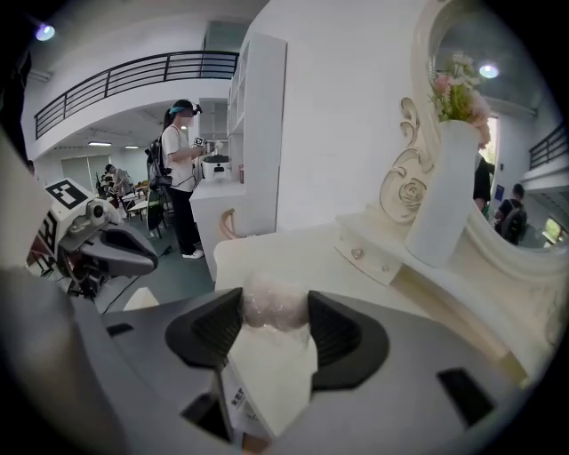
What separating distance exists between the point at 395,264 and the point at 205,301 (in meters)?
0.30

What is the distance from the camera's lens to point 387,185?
11.15 inches

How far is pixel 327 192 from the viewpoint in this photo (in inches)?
20.96

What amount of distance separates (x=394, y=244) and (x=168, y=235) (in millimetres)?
2399

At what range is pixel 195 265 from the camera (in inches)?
49.66

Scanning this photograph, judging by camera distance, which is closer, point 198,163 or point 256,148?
point 256,148

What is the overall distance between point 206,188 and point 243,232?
48.9 centimetres

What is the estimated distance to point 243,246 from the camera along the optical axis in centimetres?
34.7

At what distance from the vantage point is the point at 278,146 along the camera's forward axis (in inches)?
32.40

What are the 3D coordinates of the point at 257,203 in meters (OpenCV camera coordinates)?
(-0.162, -0.169, 0.940)

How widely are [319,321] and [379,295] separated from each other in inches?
9.07

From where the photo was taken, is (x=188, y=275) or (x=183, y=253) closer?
(x=188, y=275)

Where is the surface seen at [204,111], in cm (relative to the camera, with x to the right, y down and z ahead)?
(-182.2, -280.1, 240.0)

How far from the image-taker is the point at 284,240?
38.2 cm

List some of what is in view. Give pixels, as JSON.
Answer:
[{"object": "packet", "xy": [274, 303]}]

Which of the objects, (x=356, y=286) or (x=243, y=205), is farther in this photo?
(x=243, y=205)

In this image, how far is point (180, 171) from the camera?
940mm

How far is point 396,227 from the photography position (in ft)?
0.89
